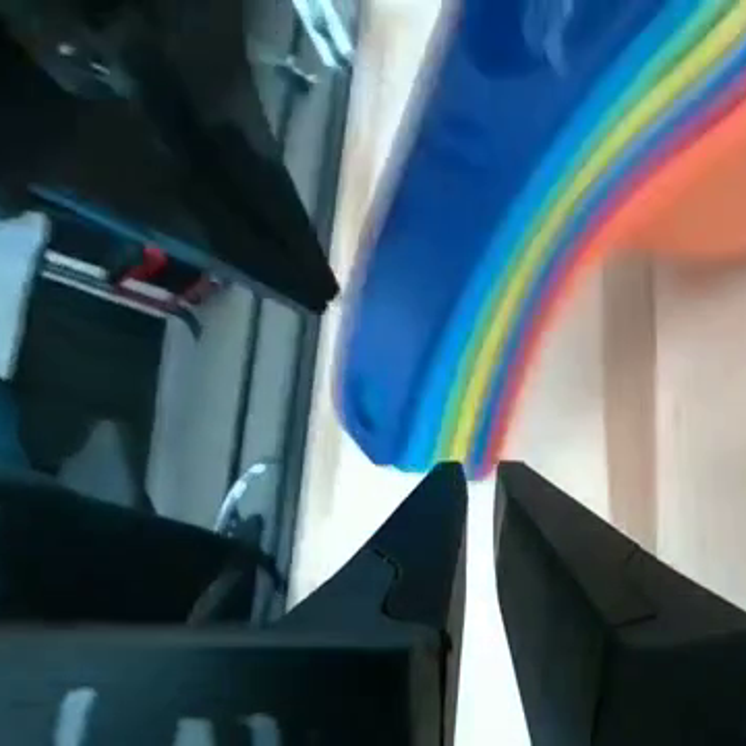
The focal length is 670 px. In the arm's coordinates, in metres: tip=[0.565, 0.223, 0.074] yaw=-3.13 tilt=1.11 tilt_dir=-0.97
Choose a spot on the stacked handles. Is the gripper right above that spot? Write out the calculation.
Stacked handles: at (446, 440)
Where the gripper would land: (670, 550)
Gap right in the image ≈ -0.017 m
Gap up in the image ≈ 0.017 m
Image right, in the arm's axes = (cos(yaw), sin(yaw)) = (cos(-3.13), sin(-3.13)) = (-1.000, -0.012)
Image up, in the arm's axes = (-sin(yaw), cos(yaw)) = (0.012, -1.000)
Move = gap right × image right + gap up × image up = -0.017 × (-1.000, -0.012) + 0.017 × (0.012, -1.000) = (0.017, -0.017) m
Goal = tip + move = (0.565, 0.223) + (0.017, -0.017) = (0.582, 0.206) m
Length of the move = √(0.017² + (-0.017)²) = 0.024 m
Lined up (within 0.02 m)? 0.024 ≥ 0.02, so no
